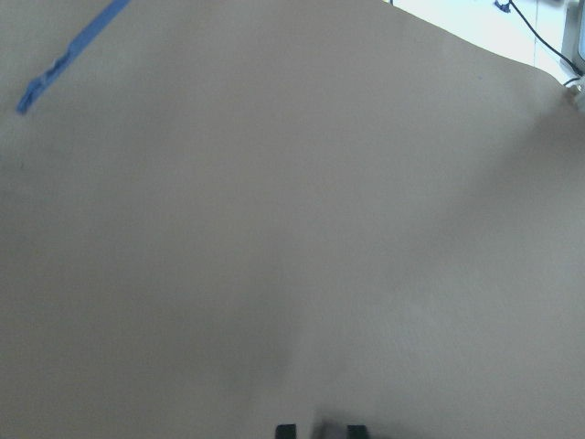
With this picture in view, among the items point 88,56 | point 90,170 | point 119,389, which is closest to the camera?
point 119,389

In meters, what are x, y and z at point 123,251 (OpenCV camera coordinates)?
(-0.090, 0.016, 0.227)

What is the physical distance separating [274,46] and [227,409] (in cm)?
25.6

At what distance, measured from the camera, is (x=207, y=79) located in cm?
29.6

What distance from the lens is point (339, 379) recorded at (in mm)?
223

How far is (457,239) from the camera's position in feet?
0.933

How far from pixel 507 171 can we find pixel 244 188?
205 mm

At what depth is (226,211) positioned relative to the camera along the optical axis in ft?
0.829

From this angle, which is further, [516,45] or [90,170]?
[516,45]

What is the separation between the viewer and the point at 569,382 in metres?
0.255

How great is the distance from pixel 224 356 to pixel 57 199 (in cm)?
12.4

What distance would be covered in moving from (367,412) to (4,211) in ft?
0.709

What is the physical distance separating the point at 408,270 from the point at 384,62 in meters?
0.182

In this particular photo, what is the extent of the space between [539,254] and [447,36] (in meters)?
0.215

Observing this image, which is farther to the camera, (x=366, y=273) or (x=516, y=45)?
(x=516, y=45)

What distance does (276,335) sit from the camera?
226mm

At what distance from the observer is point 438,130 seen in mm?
328

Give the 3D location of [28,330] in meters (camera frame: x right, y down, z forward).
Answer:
(-0.125, 0.051, 0.200)

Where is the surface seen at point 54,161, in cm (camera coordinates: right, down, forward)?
(-13.5, -3.4, 24.1)

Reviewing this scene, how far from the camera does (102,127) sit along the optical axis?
0.848 feet

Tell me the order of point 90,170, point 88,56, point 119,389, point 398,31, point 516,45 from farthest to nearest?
point 516,45 → point 398,31 → point 88,56 → point 90,170 → point 119,389

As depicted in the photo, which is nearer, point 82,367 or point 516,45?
point 82,367

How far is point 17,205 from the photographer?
225 millimetres
